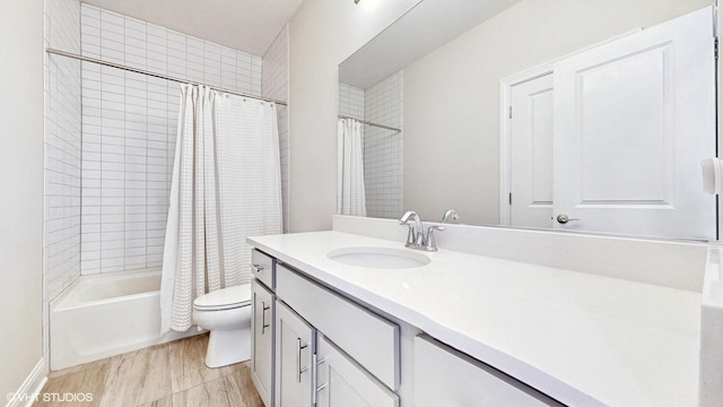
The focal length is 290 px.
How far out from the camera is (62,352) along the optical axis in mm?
1683

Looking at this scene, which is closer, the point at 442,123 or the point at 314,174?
the point at 442,123

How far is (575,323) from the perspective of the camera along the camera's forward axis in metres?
0.45

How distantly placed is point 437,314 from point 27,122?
6.70ft

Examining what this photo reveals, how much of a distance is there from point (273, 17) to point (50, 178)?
1.85 m

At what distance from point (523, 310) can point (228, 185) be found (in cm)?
212

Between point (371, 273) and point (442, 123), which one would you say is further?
point (442, 123)

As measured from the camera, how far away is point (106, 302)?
1.84m

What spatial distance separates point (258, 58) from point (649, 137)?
3.24 meters

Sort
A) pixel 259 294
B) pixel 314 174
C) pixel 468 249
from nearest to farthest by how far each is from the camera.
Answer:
pixel 468 249, pixel 259 294, pixel 314 174

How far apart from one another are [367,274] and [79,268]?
2660mm

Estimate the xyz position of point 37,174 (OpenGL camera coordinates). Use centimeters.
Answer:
(-167, 15, -152)

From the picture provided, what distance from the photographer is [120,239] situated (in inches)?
95.6

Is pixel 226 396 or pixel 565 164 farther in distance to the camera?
pixel 226 396

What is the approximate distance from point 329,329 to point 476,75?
0.98 metres

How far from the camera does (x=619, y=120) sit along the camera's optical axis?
0.74 metres

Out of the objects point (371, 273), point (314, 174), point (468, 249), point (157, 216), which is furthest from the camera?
point (157, 216)

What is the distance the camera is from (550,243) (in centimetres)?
81

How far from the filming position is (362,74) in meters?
1.61

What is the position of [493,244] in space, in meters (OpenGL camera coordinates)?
(0.43, -0.13, -0.96)

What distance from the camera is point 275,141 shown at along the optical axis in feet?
7.88

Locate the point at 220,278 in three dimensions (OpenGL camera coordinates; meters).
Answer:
(-1.05, -0.56, -2.19)

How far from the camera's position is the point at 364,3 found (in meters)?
1.60
